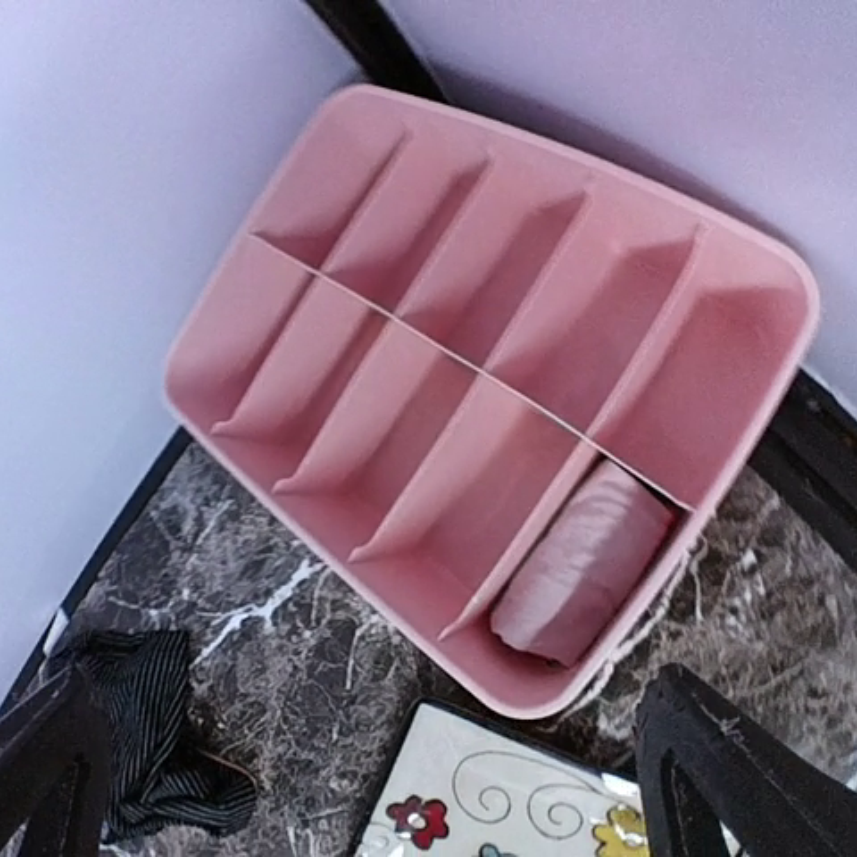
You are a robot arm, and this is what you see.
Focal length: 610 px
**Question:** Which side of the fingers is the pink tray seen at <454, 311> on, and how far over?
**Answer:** 4.6 cm right

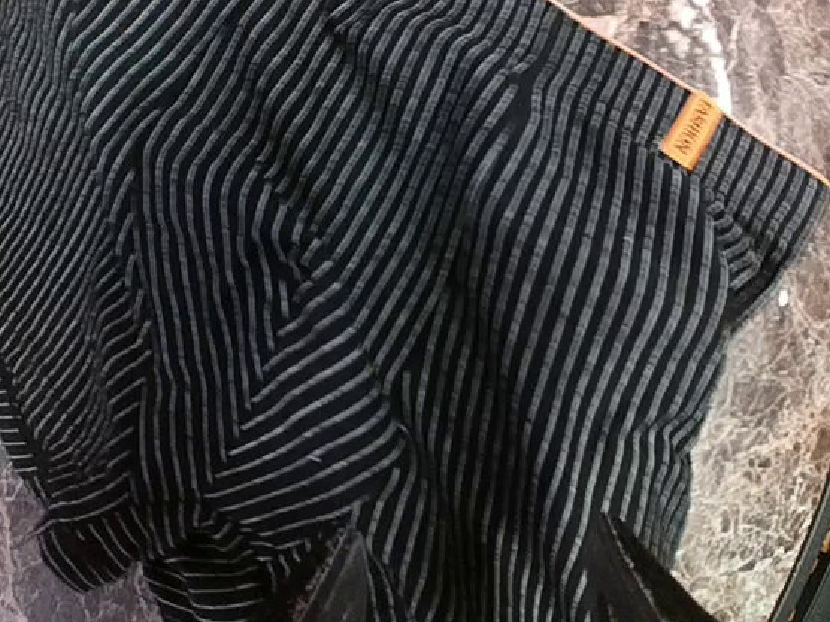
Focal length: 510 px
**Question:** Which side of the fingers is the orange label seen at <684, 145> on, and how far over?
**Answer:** 6.5 cm right

